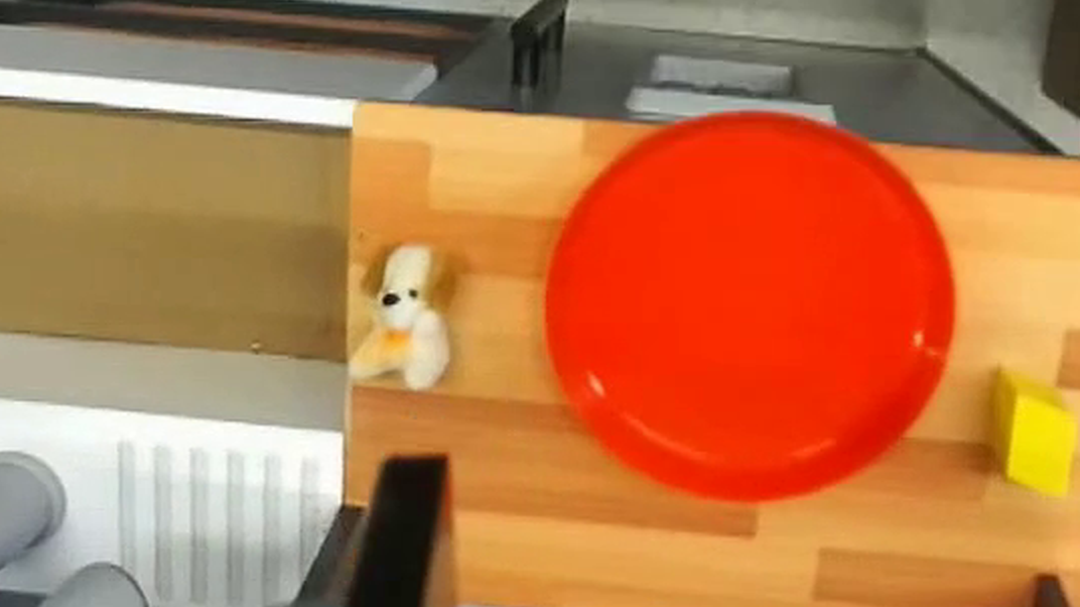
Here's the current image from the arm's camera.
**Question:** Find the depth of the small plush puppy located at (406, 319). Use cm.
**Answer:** ~63.7 cm

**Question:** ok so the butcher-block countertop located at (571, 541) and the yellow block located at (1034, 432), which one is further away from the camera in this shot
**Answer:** The butcher-block countertop

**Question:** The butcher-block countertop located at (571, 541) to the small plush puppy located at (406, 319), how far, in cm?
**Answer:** ~15.8 cm

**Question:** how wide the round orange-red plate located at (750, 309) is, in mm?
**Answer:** ~184 mm

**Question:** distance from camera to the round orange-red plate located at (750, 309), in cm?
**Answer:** ~68.2 cm

